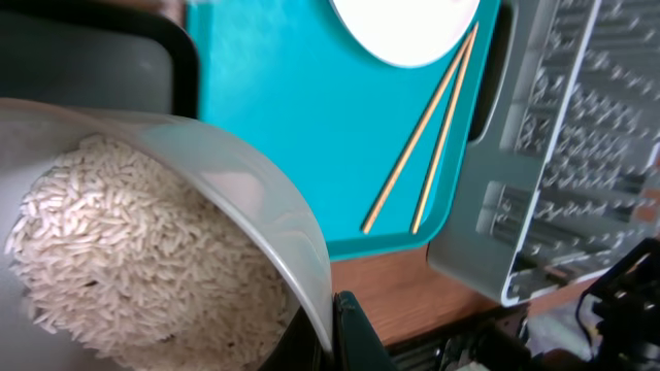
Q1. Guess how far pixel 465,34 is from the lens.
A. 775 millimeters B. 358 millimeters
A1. B

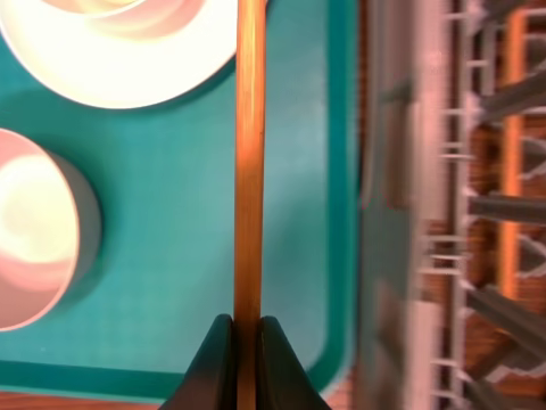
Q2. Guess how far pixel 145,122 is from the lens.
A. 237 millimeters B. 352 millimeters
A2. A

